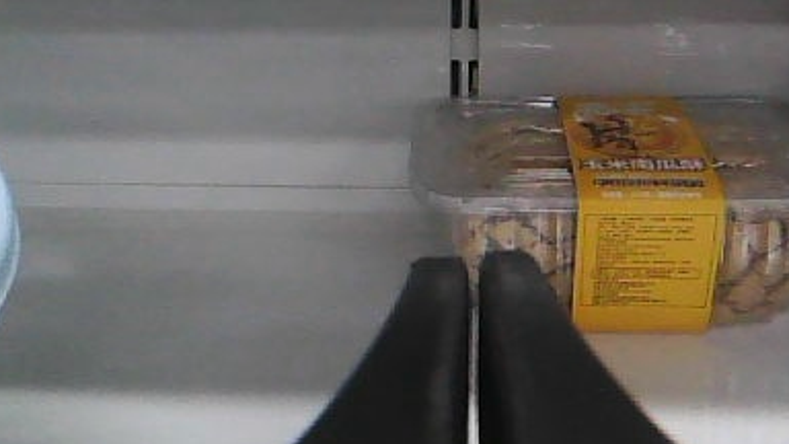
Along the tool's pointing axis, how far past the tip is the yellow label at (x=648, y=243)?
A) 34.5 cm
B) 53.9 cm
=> A
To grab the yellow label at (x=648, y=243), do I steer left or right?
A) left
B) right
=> B
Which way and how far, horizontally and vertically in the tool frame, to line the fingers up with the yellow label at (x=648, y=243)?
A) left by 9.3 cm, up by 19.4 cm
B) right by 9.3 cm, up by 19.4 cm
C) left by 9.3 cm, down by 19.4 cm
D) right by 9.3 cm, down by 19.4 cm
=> D
